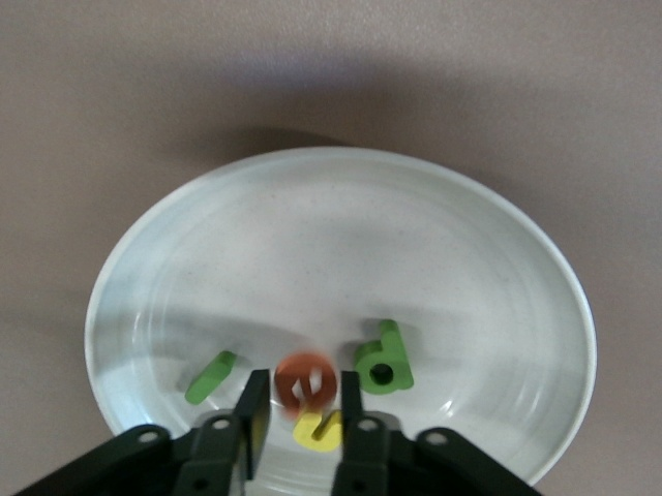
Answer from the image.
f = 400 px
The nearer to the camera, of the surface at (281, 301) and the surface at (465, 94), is the surface at (465, 94).
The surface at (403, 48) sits 13 cm from the camera.
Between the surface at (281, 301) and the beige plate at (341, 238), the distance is 4 cm.
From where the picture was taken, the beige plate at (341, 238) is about 15 cm away.
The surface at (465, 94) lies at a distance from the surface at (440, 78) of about 1 cm.
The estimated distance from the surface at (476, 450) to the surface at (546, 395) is 8 cm.
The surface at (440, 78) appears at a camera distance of 13 cm.
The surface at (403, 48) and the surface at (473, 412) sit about 16 cm from each other.
